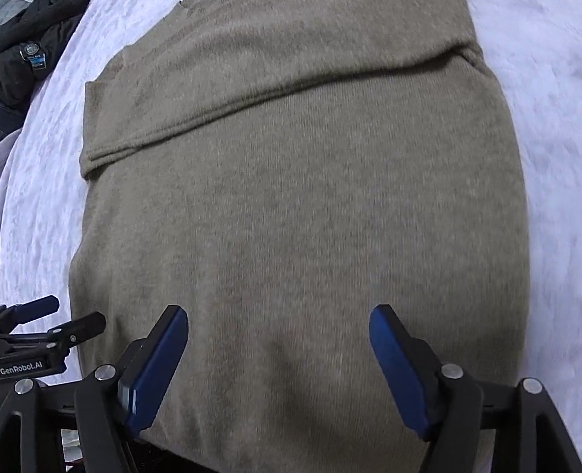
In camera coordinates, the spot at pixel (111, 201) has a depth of 26.7 centimeters.
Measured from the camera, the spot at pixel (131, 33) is 32.8 centimeters away.
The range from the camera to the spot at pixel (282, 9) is 20.9 centimeters.
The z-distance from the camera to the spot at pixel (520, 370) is 11.3 centimeters.
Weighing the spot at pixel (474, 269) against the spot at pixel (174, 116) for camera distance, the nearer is the spot at pixel (474, 269).
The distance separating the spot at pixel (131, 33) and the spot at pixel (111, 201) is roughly 27.3 centimeters.
